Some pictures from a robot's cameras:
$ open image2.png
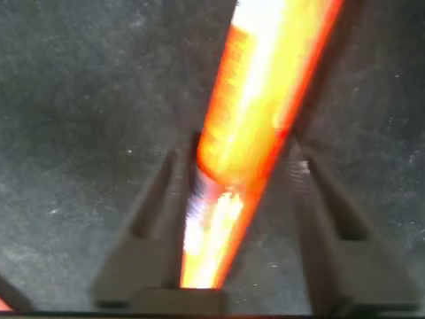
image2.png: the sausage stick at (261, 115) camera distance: 9 cm
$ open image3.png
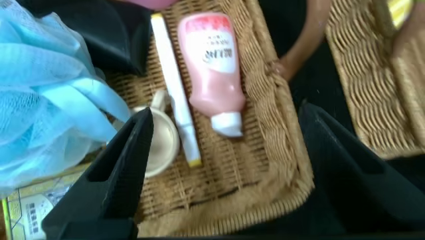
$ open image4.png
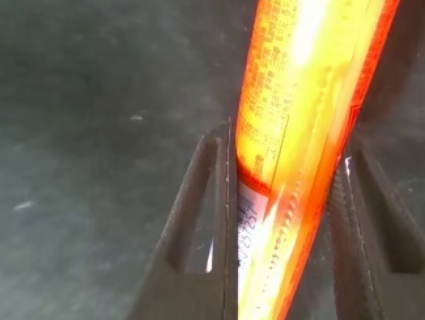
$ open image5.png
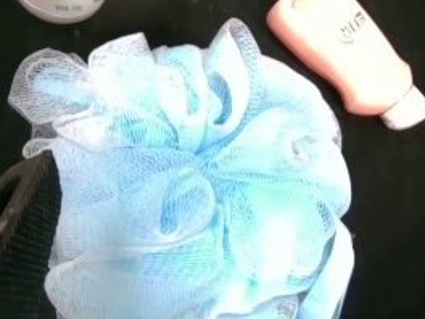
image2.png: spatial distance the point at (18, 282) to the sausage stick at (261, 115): 20 cm
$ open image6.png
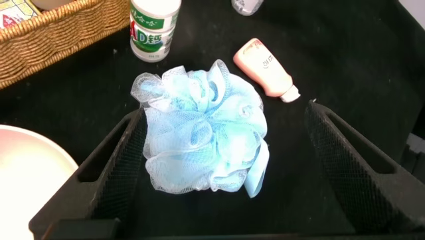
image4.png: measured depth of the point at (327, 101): 9 cm
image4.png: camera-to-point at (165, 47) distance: 12 cm
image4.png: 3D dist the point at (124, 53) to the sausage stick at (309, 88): 6 cm
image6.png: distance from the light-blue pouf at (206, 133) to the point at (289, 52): 28 cm
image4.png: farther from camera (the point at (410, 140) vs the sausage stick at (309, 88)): the point at (410, 140)
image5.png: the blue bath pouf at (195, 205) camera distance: 18 cm
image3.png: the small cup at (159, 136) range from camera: 18 cm
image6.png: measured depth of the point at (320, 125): 10 cm
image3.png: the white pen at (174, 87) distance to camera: 21 cm
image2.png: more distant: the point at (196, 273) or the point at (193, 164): the point at (196, 273)
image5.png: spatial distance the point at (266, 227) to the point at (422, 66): 24 cm
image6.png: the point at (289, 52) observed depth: 38 cm
